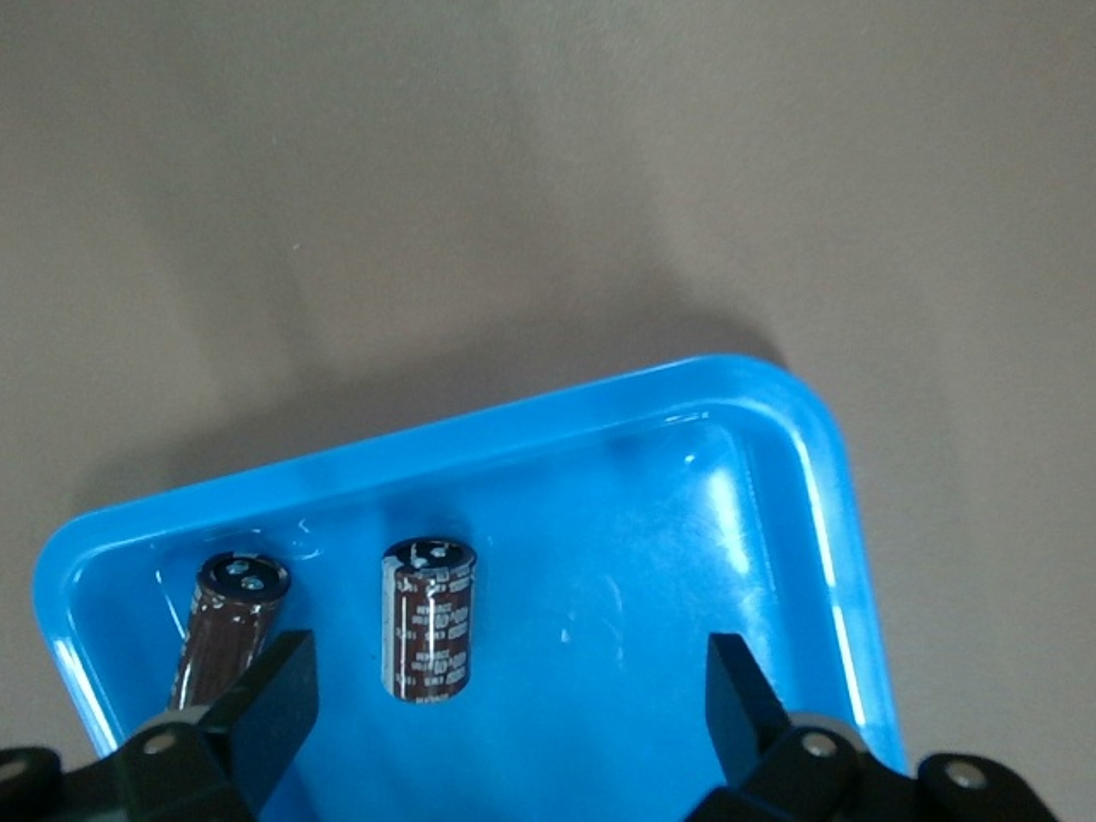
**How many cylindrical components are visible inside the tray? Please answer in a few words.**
Two cylindrical components.

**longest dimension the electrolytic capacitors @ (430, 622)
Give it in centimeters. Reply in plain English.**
Tip to tip, the electrolytic capacitors @ (430, 622) measure about 5.2 centimetres.

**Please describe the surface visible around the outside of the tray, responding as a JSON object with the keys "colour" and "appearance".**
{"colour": "greyish brown", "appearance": "plain and mostly uniform"}

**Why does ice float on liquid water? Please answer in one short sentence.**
Ice floats because it is less dense than liquid water.

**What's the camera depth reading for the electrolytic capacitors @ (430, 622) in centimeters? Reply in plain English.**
The camera depth at the electrolytic capacitors @ (430, 622) is 20.3 centimetres.

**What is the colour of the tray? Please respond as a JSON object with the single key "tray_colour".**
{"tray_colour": "blue"}

